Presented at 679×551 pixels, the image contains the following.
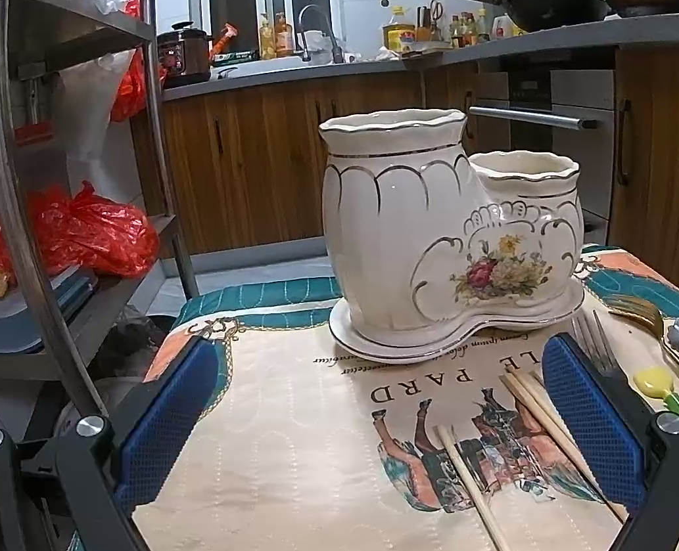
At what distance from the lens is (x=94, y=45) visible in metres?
0.616

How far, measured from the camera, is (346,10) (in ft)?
5.932

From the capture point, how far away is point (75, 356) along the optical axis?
1.281ft

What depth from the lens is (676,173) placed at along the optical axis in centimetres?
44.8

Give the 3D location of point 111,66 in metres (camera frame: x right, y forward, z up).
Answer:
(-0.538, 0.730, 0.453)

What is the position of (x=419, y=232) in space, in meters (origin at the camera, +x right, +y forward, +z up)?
(0.041, 0.203, 0.022)

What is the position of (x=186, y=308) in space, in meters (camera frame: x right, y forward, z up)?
(-0.137, 0.345, -0.032)

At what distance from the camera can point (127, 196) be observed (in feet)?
4.512

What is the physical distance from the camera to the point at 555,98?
71.7 centimetres

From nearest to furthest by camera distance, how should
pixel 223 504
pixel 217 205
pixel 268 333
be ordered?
1. pixel 223 504
2. pixel 268 333
3. pixel 217 205

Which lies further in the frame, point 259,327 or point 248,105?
point 248,105

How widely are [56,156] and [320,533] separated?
85.2 centimetres

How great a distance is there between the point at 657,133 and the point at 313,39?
1702 millimetres

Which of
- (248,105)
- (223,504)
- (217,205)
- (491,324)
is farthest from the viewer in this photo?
(217,205)

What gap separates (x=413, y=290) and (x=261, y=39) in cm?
212.2

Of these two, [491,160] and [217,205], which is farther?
[217,205]

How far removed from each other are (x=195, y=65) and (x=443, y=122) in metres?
1.675

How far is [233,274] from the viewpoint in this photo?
1.664 m

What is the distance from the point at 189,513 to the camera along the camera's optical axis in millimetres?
163

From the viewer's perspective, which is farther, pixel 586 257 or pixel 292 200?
pixel 292 200

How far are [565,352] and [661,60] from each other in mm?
628

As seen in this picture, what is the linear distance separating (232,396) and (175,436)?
16.4cm

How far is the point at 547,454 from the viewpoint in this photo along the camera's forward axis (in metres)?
0.172
